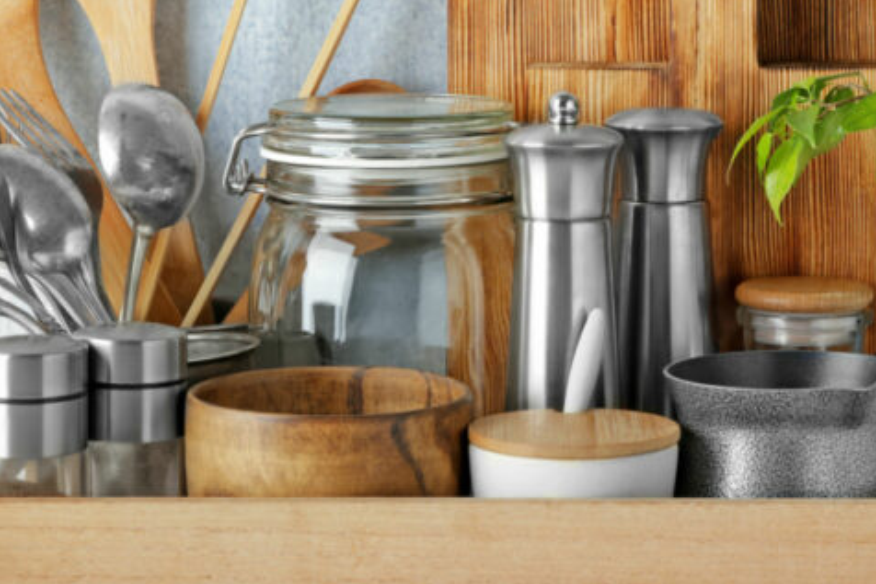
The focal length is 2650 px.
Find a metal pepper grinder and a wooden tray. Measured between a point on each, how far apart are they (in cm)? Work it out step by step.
Metal pepper grinder: pixel (564, 264), depth ≈ 110.8 cm
Wooden tray: pixel (453, 572), depth ≈ 101.2 cm
Offset in the image plane ≈ 12.0 cm
Depth offset = 110.8 − 101.2 = 9.6 cm
Straight-line distance = √(offset in the image plane² + depth offset²) = √(12.0² + 9.6²) = 15.4 cm
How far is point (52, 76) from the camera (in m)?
1.244
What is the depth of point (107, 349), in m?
1.062
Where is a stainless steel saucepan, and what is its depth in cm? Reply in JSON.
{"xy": [810, 409], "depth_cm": 103.7}
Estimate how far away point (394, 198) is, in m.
1.129
